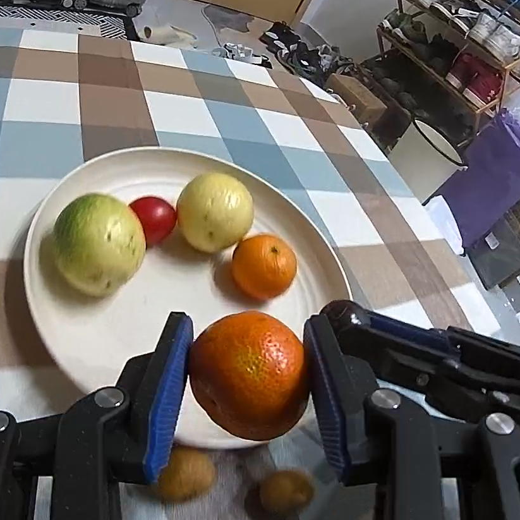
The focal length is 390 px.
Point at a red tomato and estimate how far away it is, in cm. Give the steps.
Location: (158, 219)
Endpoints: (147, 196), (165, 237)
Apparent span = √((165 − 147)² + (237 − 196)²) = 45 px
Actual span ≈ 2.6 cm
Depth = focal length × actual span / apparent span = 390 × 2.6 / 45 = 22.5 cm
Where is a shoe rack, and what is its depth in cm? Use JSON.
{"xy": [516, 71], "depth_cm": 119.0}
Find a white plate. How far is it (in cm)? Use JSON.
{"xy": [91, 336], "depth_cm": 18.0}
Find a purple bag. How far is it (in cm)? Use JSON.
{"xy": [509, 153], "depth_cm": 111.6}
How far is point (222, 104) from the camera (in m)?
0.40
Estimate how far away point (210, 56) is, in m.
0.48
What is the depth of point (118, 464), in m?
0.06
